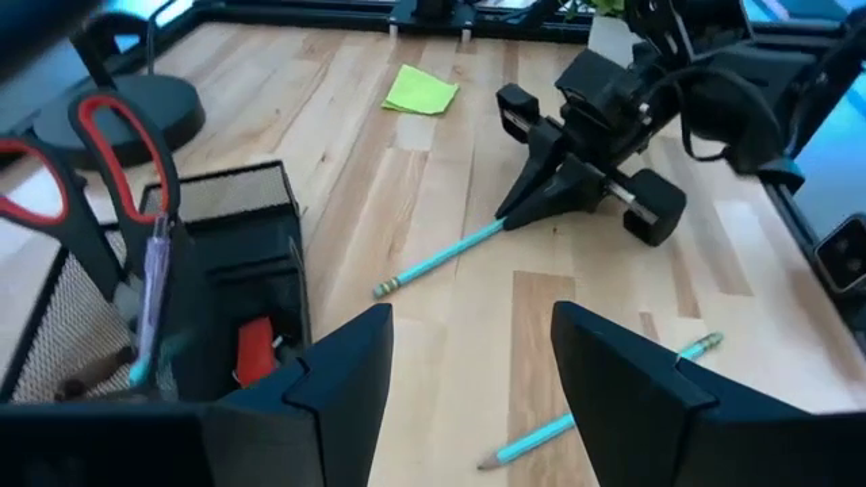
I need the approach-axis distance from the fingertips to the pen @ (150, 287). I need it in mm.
About 91 mm.
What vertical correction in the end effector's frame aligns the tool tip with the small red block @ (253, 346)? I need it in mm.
95 mm down.
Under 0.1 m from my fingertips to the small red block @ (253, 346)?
No.
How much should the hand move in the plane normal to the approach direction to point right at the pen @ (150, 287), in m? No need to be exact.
0.15 m left and 0.03 m down.
